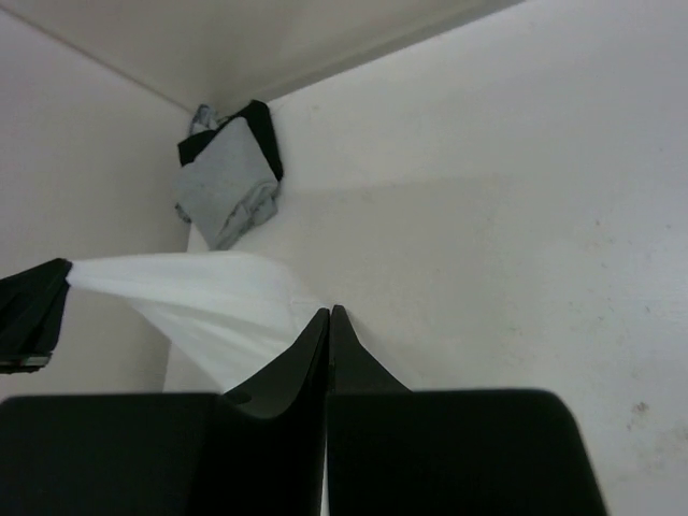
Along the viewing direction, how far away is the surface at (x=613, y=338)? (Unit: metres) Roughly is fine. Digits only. 0.36
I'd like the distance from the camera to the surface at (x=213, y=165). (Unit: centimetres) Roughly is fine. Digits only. 70
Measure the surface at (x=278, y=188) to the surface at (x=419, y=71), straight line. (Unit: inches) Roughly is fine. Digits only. 11
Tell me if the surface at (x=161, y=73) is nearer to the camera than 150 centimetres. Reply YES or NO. YES
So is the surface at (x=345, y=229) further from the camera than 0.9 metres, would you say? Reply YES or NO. NO
